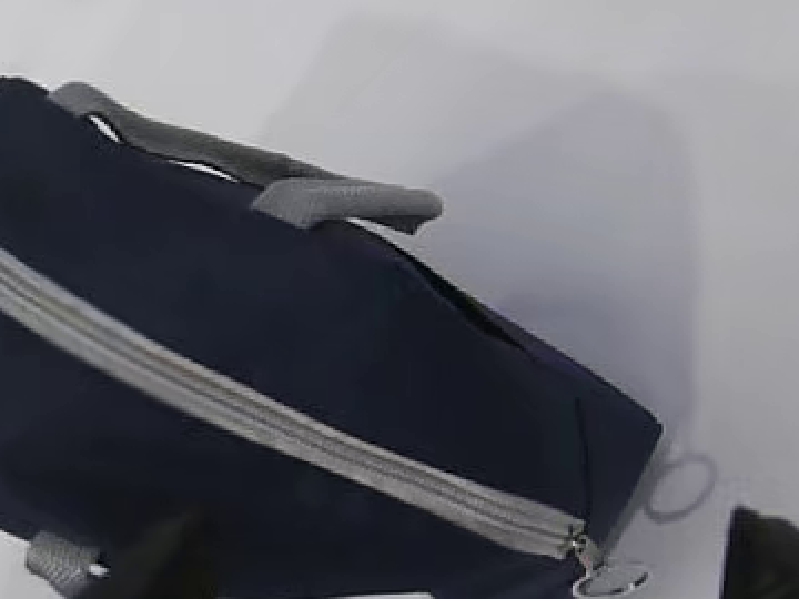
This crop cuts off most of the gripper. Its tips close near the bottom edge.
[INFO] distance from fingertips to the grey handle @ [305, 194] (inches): 8.3
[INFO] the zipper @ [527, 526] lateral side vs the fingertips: right
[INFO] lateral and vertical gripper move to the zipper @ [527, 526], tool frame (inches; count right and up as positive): (0.9, -4.4)
